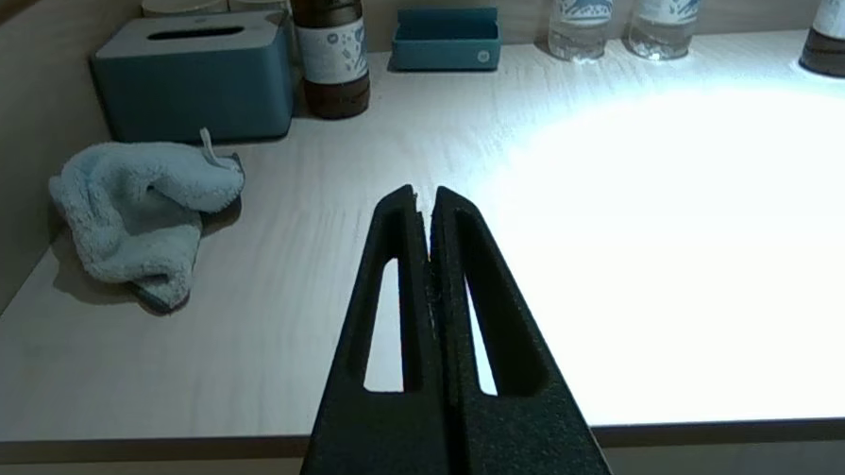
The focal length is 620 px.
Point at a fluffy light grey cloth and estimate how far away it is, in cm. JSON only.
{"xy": [134, 189], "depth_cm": 41.1}
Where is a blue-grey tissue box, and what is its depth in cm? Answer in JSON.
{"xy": [193, 71], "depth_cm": 51.8}
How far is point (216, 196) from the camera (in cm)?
44.0
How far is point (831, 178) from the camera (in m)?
0.467
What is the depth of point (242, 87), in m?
0.526
